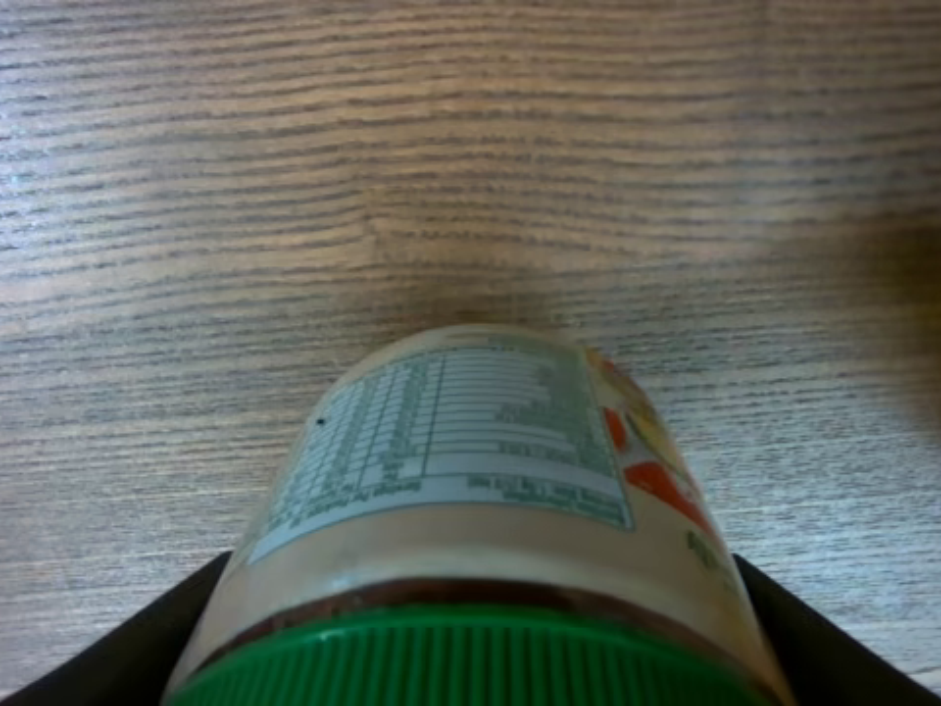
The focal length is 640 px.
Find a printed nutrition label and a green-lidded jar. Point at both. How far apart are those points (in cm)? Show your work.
Printed nutrition label: at (469, 424), depth ~ 7.1 cm
Green-lidded jar: at (481, 561), depth ~ 5.5 cm
Gap in the image plane ~ 1.0 cm
Depth gap = 7.1 - 5.5 = 1.6 cm
Straight-line distance = sqrt(gap in the image plane**2 + depth gap**2) = sqrt(1.0**2 + 1.6**2) = 1.9 cm
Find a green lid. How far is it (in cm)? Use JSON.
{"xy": [451, 655], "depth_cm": 5.0}
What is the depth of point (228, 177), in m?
0.12
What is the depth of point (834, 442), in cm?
14.7
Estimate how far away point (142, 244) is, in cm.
12.1
